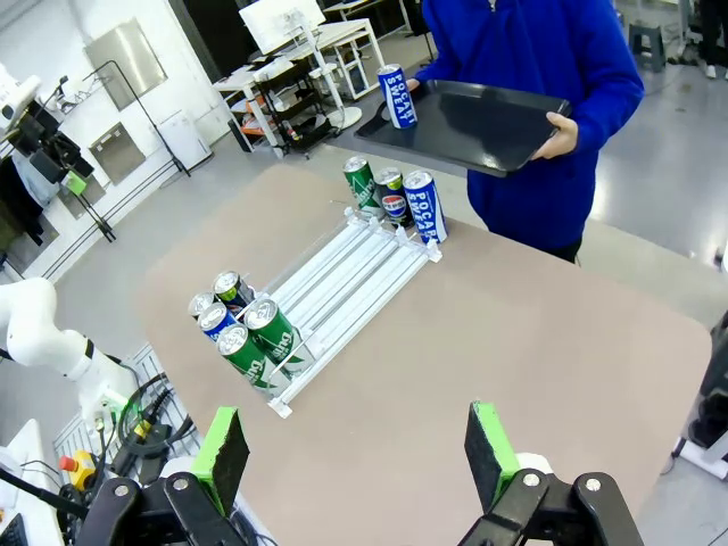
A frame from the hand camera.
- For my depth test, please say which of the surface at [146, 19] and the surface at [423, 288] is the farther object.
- The surface at [146, 19]
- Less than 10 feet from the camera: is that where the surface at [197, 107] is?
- No
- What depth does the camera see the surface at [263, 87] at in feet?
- Roughly 9.0 feet
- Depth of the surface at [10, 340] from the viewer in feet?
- Roughly 2.1 feet
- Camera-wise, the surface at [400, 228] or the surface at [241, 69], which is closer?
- The surface at [400, 228]
